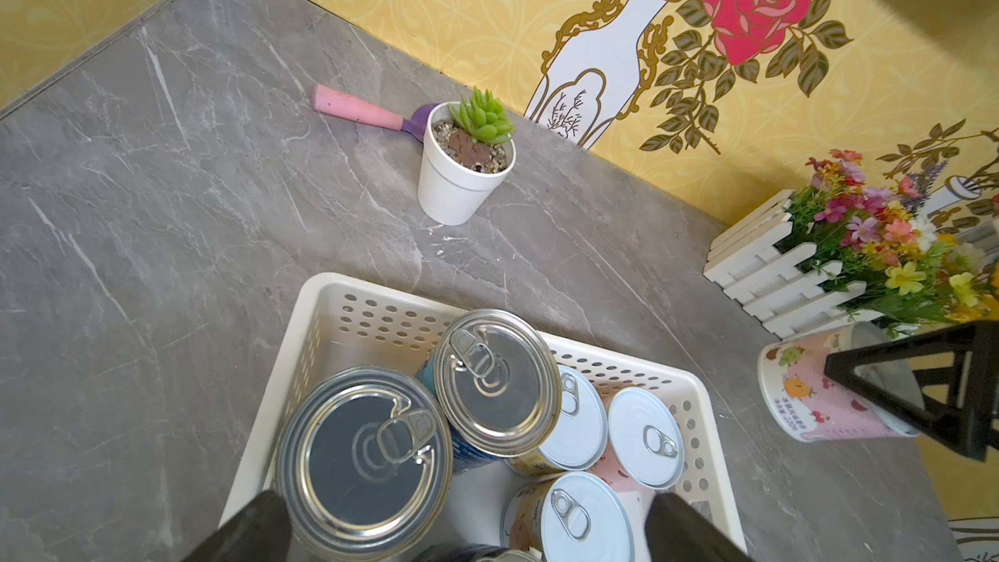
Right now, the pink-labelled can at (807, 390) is 12.2 inches from the gripper tips.
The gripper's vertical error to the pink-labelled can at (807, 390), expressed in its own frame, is 3.6 inches down.
